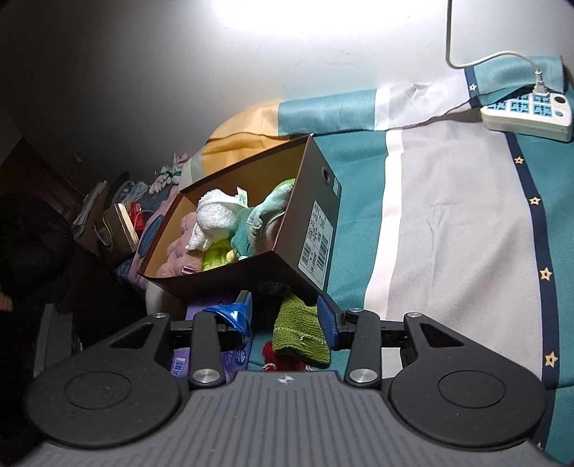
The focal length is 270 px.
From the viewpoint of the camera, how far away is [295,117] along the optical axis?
1.844ft

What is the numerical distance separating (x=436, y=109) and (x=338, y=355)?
424 mm

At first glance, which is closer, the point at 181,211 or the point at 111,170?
the point at 181,211

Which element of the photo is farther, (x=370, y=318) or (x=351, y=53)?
(x=351, y=53)

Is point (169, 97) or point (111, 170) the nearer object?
point (169, 97)

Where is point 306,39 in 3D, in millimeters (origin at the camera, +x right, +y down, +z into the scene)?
(39, -393, 438)

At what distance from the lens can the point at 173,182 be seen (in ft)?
3.08

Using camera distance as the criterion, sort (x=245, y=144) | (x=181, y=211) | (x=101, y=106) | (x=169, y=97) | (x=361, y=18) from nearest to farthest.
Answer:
(x=361, y=18)
(x=181, y=211)
(x=245, y=144)
(x=169, y=97)
(x=101, y=106)

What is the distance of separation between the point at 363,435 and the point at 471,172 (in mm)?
368

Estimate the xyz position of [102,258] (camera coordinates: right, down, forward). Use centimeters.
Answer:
(-93.7, 12.9, 111.1)

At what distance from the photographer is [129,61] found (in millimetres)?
598

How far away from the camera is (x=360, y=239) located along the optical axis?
1.143 ft

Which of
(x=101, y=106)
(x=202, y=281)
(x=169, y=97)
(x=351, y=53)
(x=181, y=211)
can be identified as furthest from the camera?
(x=101, y=106)

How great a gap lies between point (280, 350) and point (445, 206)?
0.26 meters

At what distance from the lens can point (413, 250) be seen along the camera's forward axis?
289mm

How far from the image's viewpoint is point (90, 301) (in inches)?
27.86

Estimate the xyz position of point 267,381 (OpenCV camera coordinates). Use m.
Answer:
(-0.005, 0.034, 0.055)

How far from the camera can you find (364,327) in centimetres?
8.2

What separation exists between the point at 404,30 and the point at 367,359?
1.731 feet

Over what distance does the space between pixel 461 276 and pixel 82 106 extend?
144.6cm

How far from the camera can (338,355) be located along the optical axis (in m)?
0.27

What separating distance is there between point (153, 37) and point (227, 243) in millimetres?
614

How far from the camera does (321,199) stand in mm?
361
